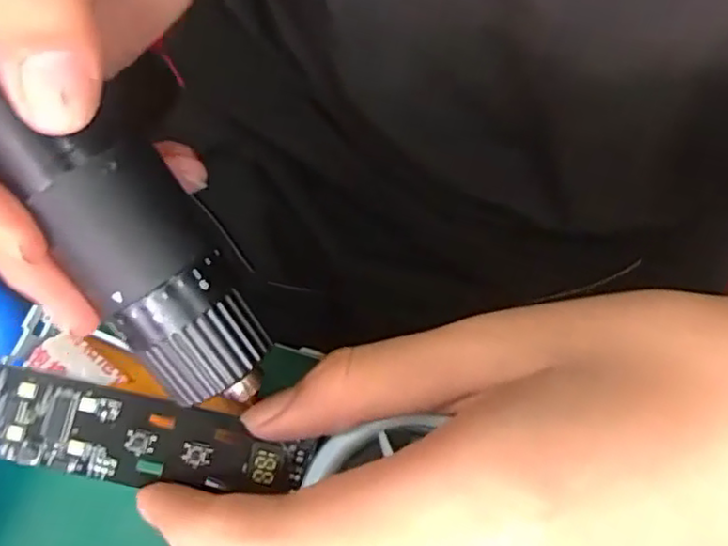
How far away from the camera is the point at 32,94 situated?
129 millimetres

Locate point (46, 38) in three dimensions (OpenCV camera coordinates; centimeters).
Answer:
(-6.1, -4.5, 12.5)

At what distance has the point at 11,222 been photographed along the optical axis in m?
0.14

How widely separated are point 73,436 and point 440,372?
3.74 inches

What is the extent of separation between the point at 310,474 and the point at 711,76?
0.712 ft

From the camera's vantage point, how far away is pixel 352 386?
0.16 meters

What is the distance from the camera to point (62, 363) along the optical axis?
18.7 centimetres

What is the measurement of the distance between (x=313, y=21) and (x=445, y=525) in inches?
11.01

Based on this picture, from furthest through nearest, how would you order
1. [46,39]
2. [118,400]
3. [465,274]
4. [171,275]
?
[465,274], [118,400], [171,275], [46,39]

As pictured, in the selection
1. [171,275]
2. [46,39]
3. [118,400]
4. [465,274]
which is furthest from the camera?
[465,274]

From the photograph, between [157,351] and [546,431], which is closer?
[546,431]

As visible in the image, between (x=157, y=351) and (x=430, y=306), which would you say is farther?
(x=430, y=306)

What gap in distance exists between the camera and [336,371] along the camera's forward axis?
6.38 inches

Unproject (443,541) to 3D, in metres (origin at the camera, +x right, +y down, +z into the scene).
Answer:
(0.015, 0.050, 0.124)

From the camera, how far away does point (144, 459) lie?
168 millimetres

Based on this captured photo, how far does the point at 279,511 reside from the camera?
13.6 cm

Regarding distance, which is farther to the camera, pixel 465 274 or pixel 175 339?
pixel 465 274

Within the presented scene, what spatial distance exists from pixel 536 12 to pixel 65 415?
223 millimetres

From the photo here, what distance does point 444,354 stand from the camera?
0.521ft

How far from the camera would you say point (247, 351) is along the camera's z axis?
0.16 m

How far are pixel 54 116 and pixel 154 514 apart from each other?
93mm

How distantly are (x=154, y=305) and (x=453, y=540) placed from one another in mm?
81

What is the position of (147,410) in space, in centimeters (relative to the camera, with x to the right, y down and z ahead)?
(-5.7, 3.6, 17.1)
